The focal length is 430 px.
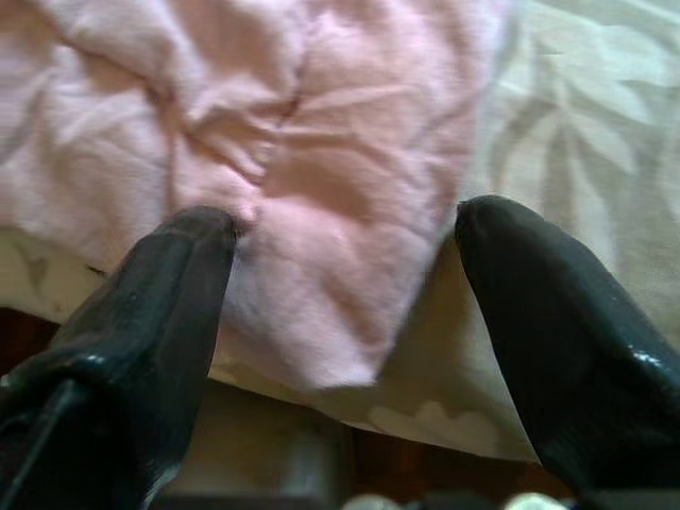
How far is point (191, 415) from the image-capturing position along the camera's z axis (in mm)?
74

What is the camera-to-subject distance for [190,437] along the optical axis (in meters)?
0.075

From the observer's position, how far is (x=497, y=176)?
0.104 metres

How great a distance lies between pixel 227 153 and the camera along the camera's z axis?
99mm

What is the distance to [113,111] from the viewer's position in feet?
0.325

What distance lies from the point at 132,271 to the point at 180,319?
1.1cm

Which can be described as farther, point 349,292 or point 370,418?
point 370,418

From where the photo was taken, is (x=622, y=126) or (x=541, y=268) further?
(x=622, y=126)

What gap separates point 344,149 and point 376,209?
0.015 m

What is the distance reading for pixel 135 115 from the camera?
100mm

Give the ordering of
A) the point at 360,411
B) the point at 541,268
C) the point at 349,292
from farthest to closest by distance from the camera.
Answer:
the point at 360,411 > the point at 349,292 > the point at 541,268

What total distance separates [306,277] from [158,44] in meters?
0.062

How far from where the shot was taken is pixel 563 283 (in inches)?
2.55

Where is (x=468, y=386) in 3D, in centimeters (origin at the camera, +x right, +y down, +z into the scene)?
(3.4, 3.4, 10.8)

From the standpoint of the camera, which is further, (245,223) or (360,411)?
(360,411)

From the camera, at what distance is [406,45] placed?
0.303 feet

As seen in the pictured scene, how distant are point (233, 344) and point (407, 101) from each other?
0.072m

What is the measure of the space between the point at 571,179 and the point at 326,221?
0.207ft

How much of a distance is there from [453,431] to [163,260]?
9.2cm

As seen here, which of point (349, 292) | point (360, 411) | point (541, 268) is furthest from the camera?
point (360, 411)

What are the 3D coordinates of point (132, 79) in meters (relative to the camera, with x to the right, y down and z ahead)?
(-0.048, -0.041, 0.101)

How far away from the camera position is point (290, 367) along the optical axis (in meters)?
0.096

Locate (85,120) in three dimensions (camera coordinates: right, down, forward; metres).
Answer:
(-0.058, -0.030, 0.098)
